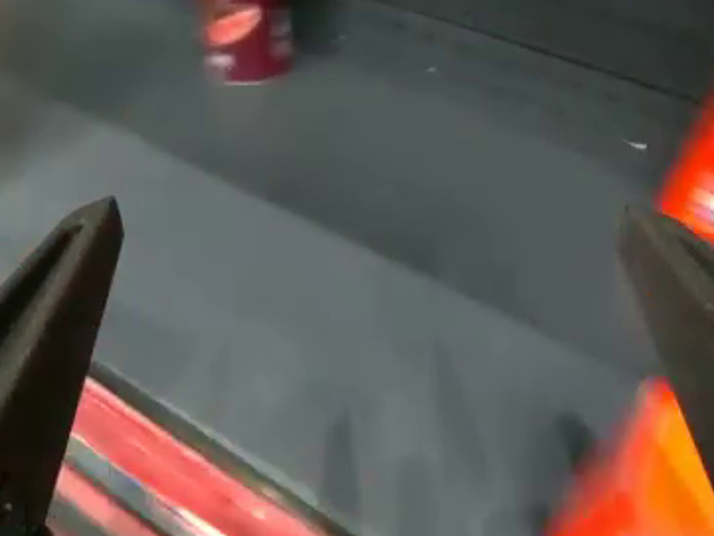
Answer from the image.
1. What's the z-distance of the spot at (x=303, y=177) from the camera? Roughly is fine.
15 inches
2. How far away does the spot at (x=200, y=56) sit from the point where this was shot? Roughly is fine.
18 inches
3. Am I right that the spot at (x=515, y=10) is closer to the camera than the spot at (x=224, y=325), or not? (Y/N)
N
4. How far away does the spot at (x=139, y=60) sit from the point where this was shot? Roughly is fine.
18 inches
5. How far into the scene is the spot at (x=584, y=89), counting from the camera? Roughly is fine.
17 inches
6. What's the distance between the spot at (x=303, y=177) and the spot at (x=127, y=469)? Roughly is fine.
7 inches
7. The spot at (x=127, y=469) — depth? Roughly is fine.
13 inches
